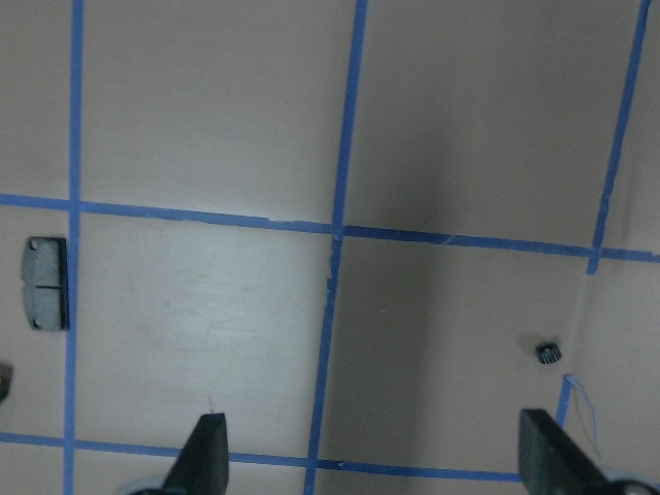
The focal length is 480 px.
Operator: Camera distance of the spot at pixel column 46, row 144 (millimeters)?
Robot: 425 mm
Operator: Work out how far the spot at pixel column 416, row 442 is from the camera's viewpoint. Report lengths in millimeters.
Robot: 480 mm
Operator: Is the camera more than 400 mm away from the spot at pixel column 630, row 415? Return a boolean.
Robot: true
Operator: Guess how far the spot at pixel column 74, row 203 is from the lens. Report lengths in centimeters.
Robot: 43.4 cm
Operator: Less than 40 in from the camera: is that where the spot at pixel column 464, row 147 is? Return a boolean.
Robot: true
